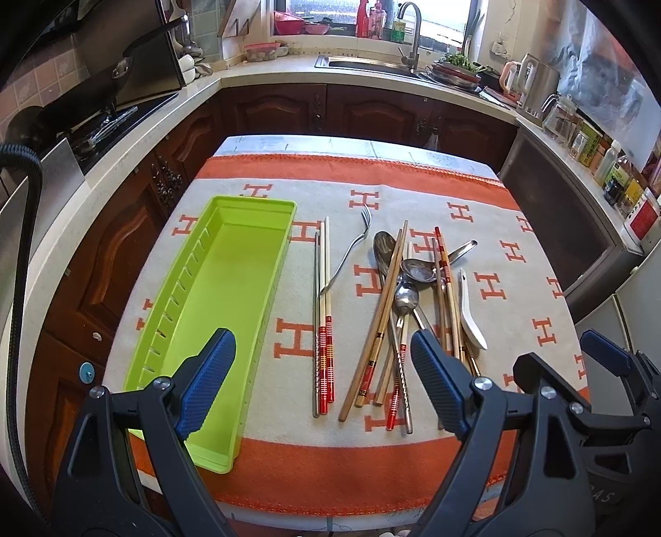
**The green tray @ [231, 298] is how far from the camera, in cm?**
About 27.2 cm.

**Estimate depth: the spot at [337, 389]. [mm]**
About 221 mm.

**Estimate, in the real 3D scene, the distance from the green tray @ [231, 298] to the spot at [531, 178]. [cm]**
About 97.8 cm.

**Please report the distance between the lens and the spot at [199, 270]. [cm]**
About 28.9 cm.

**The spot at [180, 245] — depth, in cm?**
About 31.6 cm.

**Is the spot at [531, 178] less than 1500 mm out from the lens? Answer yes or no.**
Yes.

